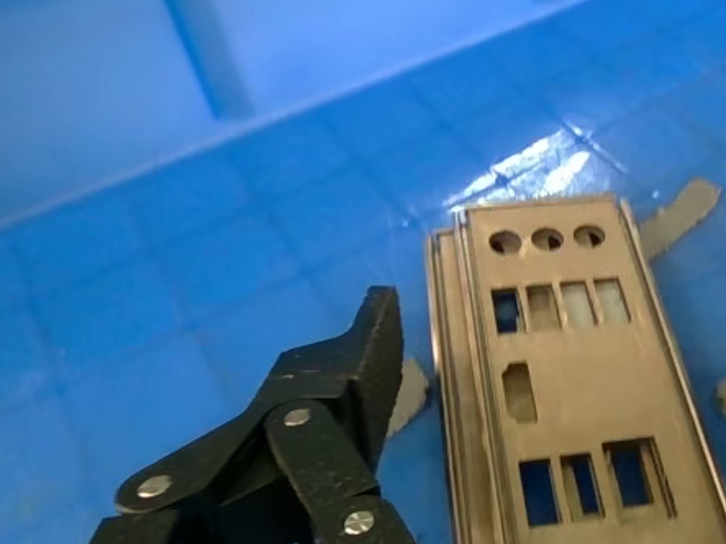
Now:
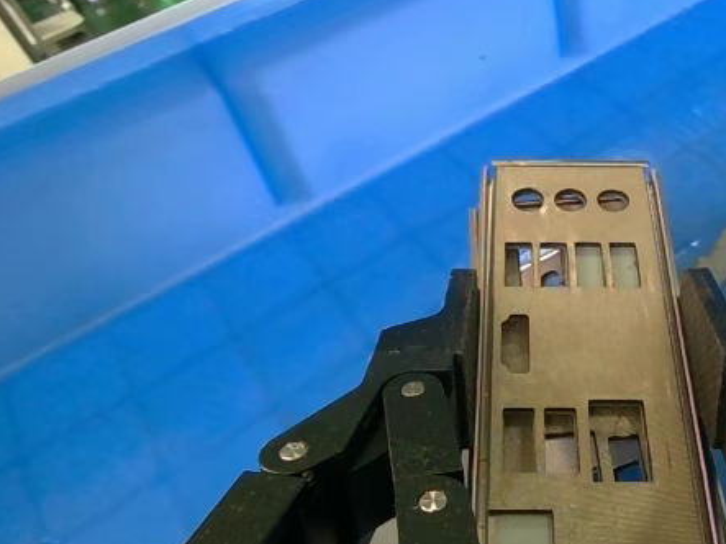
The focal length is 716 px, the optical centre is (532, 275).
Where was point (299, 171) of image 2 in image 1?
[237, 86]
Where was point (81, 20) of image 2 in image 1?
out of view
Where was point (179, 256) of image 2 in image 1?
[98, 163]
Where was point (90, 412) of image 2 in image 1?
out of view
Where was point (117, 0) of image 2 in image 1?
out of view
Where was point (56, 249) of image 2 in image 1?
out of view
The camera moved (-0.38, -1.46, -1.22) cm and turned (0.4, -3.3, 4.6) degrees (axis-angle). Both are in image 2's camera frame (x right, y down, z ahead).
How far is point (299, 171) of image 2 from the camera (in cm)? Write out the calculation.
Same point in image 1: (237, 86)
Lens distortion: small
Corrected for the turn = (237, 86) rotated by (-0.4, 3.3, -4.6) degrees = (271, 117)
Shift in y = 117 - 171 = -54 px
Pixels from centre = 117 - 275 = -158 px
Depth = (focal length × move down - pixels from centre × move ahead) / shift = (716 × (-1.46) - (-158) × (-1.22)) / (-54) = (-1045.36 - 192.76) / (-54) = -1238.12 / (-54) = 22.9 cm
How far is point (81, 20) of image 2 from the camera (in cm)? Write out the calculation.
Same point in image 1: out of view, so can't triangulate
Depth by eye ≈ 249.1 cm
